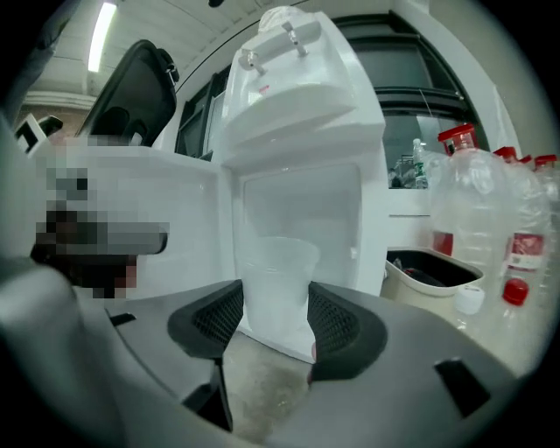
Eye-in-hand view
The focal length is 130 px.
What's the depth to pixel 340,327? 2.1 inches
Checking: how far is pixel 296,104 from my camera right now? 5.4 inches
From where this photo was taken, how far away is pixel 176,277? 7.9 inches
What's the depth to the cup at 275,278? 3.2 inches
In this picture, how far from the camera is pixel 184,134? 72.9 inches
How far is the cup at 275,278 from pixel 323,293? 1.3 inches
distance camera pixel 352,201 7.3 inches
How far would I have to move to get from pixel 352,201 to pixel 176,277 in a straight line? 13.2 inches
